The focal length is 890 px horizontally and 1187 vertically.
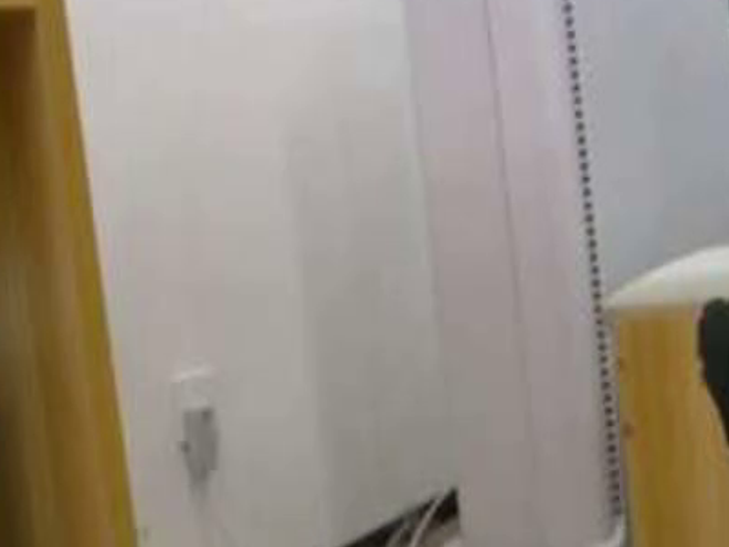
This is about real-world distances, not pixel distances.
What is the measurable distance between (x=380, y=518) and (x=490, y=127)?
0.779m

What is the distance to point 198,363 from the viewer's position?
1595 millimetres

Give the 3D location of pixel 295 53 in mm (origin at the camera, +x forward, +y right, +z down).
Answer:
(1813, -146, -328)

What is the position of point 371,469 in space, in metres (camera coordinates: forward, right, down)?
(1.898, 0.010, 0.316)

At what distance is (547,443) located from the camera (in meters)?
1.381

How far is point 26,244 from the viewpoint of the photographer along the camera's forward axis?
2.366 feet

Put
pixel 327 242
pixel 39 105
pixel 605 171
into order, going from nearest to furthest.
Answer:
pixel 39 105 → pixel 605 171 → pixel 327 242

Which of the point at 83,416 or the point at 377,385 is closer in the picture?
the point at 83,416

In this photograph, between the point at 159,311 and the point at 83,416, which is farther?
the point at 159,311

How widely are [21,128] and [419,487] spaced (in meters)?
1.433

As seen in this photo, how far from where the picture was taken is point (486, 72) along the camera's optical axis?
4.543 feet

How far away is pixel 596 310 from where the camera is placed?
1316 mm

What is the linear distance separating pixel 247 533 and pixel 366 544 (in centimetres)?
32.0

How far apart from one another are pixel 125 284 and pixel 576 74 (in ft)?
2.503

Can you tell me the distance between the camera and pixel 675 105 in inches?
58.78

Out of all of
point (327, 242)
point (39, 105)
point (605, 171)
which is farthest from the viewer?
point (327, 242)

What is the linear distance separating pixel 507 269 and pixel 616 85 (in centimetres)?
25.5

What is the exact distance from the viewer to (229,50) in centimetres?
169.1

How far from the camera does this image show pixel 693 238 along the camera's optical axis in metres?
1.515

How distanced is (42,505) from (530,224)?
2.719ft

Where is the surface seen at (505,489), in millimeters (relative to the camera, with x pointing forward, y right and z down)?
(1443, 219, 261)

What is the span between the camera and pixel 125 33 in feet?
5.018

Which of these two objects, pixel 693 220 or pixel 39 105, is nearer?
pixel 39 105
